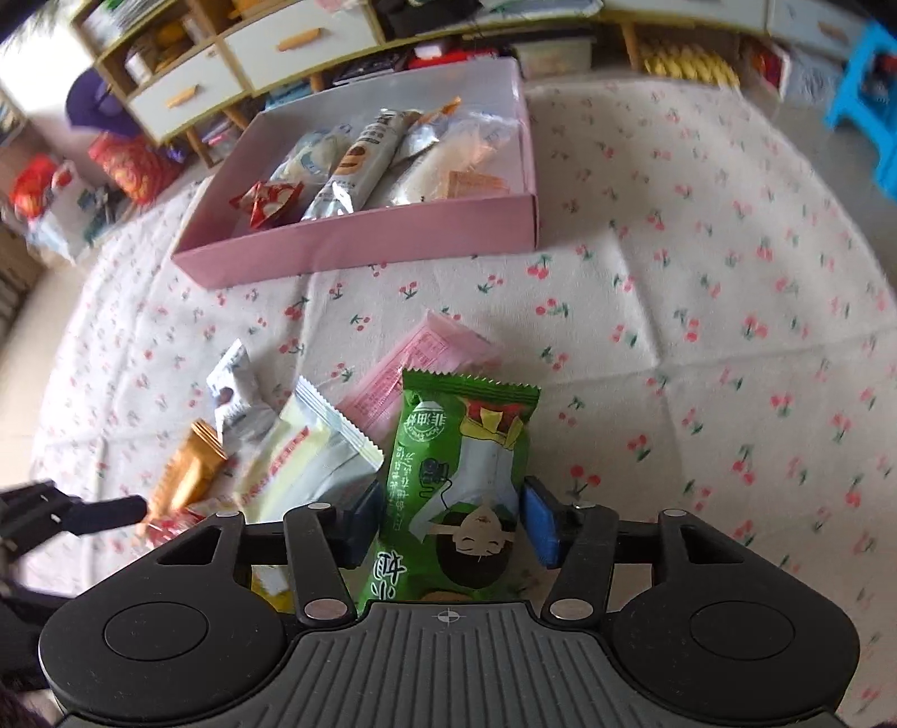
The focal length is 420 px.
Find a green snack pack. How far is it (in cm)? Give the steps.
Location: (462, 438)
Endpoints: (386, 486), (518, 508)
Size in the image = sqrt((518 - 386)^2 + (508 - 486)^2) = 134 px
Physical size ≈ 3.9 cm
Distance from the camera = focal length * physical size / size in the image = 420 * 3.9 / 134 = 12.2 cm
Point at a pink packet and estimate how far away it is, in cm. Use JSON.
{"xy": [440, 345], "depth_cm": 18.9}
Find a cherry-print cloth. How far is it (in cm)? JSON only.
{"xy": [699, 317], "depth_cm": 19.1}
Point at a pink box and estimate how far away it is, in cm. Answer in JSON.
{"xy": [219, 253], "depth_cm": 23.9}
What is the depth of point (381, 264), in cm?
25.1
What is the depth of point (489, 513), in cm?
11.5
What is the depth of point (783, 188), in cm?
20.4
